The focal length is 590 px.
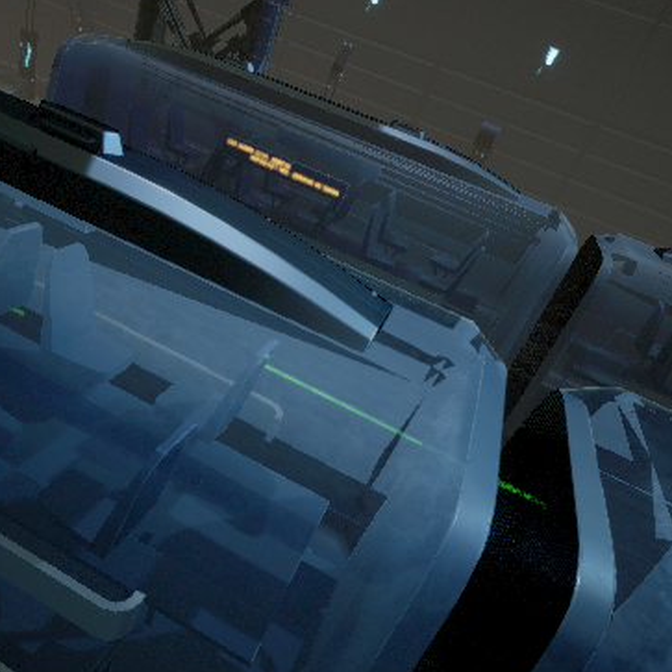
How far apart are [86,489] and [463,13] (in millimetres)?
24282

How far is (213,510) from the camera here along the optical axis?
154 inches

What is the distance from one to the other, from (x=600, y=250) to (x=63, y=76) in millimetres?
8210

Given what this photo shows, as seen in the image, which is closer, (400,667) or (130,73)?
(400,667)

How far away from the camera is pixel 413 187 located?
2561 centimetres

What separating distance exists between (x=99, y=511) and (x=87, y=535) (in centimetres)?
18

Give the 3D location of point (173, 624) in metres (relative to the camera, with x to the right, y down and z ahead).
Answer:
(-1.43, 2.55, 4.83)

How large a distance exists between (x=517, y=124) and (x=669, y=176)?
539cm

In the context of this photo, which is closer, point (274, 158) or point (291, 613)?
point (291, 613)

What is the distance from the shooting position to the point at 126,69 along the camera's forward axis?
1057 centimetres

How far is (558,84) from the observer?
23328 mm

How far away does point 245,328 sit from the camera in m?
9.24

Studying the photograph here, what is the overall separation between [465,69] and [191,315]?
18.5 m

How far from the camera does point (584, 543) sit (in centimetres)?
230

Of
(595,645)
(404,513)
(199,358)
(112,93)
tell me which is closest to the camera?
(595,645)

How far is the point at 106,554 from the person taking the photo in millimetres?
2728

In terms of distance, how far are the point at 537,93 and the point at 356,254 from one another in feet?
54.3

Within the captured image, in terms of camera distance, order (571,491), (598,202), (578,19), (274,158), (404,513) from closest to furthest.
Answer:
(571,491) → (404,513) → (274,158) → (578,19) → (598,202)

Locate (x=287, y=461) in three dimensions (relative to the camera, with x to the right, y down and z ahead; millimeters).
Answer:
(-977, 2461, 11235)

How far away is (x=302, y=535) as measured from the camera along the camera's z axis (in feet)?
12.9

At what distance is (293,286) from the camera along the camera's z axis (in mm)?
2667

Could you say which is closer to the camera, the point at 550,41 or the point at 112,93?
the point at 112,93

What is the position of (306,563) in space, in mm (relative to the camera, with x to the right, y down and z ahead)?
(-280, 2035, 5107)
